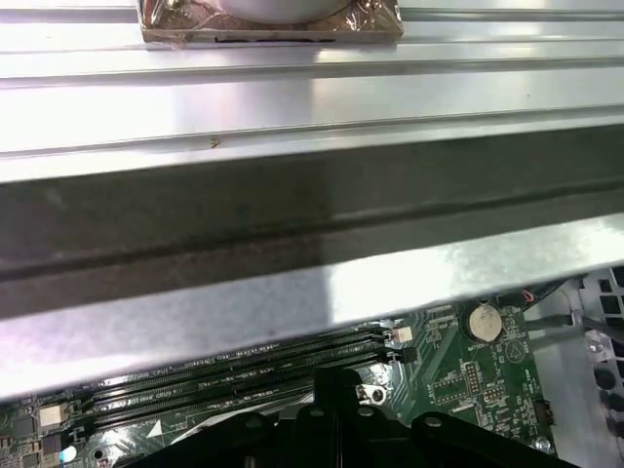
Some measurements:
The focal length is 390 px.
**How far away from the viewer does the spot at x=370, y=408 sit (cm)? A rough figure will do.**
It's 12cm away.

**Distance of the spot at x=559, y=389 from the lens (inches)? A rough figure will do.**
The spot at x=559, y=389 sits about 9in away.

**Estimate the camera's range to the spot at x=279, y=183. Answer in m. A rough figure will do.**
Maybe 0.04m.

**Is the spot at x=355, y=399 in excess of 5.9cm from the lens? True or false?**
true

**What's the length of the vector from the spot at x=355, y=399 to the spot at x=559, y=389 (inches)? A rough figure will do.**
Just about 7in.

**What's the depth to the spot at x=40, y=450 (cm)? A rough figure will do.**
Estimated at 16cm.

